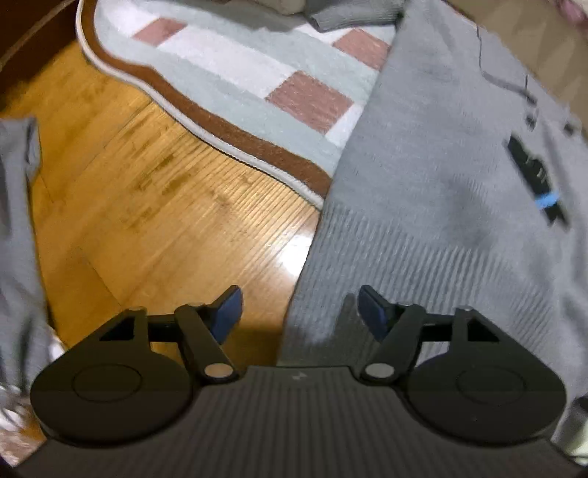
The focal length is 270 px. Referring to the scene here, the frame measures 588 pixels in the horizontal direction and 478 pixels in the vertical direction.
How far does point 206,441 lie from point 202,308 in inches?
2.58

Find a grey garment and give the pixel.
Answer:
(18,221)

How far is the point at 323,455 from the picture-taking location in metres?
0.036

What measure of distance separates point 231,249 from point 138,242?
0.228ft

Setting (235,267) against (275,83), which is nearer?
(235,267)

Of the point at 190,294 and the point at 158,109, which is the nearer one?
the point at 190,294

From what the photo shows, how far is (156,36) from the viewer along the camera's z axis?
8.83 inches

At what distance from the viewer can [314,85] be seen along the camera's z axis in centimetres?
22.0

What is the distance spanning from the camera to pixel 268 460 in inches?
1.34

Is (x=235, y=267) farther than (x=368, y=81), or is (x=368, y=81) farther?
(x=368, y=81)

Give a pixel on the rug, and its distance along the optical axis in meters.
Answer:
(257,74), 0.217 meters

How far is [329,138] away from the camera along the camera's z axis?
206 millimetres

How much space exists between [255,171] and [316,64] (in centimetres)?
12.8

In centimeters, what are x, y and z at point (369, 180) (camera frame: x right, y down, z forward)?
(5.3, -3.5, 19.5)

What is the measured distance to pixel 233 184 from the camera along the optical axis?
0.190m

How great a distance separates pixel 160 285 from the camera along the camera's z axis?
166mm

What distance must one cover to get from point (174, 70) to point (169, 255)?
0.177 metres

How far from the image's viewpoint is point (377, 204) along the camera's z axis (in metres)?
0.189

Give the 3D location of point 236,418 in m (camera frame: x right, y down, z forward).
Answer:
(-0.012, 0.038, 0.044)
